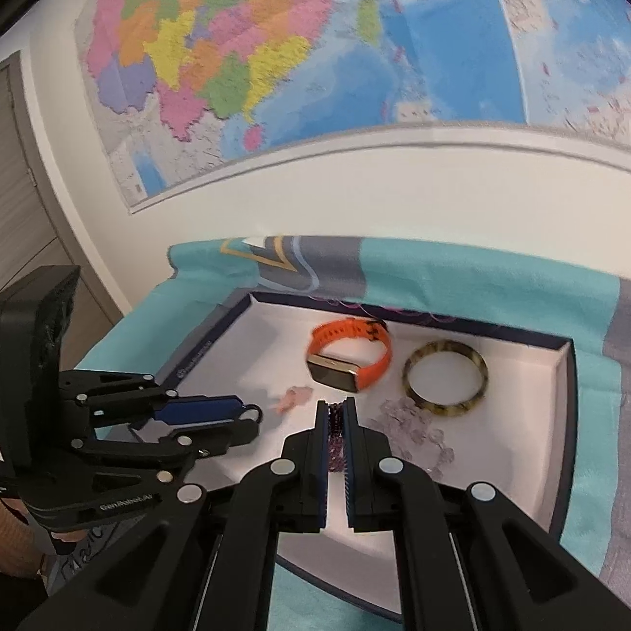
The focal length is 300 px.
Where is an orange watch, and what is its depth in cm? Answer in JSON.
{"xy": [335, 373], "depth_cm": 20.7}
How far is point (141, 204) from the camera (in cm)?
51.2
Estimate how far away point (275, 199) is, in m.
0.329
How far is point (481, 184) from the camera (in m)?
0.199
